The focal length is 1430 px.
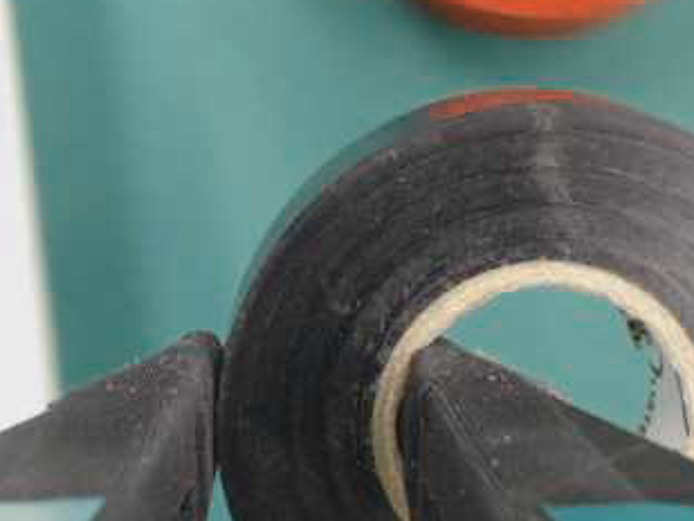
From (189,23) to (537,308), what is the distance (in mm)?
87

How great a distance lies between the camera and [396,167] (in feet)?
0.457

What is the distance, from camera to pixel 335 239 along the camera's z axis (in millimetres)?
141

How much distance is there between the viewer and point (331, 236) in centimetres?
14.1

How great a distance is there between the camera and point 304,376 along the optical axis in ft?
0.470

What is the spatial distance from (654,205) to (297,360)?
0.038 meters

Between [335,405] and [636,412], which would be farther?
[636,412]

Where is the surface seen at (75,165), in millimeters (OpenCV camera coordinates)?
(-53, -19, 279)

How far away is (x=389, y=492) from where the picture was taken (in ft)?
0.478

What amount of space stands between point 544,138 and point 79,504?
0.211ft

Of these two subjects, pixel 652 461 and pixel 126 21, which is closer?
pixel 652 461

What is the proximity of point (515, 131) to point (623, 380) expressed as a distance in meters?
0.144

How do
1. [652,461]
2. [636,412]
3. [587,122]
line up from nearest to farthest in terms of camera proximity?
[652,461]
[587,122]
[636,412]

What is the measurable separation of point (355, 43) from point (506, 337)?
0.064 metres

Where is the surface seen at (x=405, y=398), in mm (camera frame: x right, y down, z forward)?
(6, 14, 141)

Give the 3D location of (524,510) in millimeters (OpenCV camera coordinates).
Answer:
(12, 17, 96)

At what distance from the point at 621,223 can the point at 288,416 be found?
3.8 centimetres

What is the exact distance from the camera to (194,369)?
5.48 inches

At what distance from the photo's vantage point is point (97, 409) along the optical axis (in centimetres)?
12.2

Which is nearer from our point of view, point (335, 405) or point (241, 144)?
point (335, 405)

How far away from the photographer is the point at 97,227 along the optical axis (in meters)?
0.278

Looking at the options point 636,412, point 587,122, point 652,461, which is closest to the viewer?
point 652,461

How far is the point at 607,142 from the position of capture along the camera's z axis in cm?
13.9
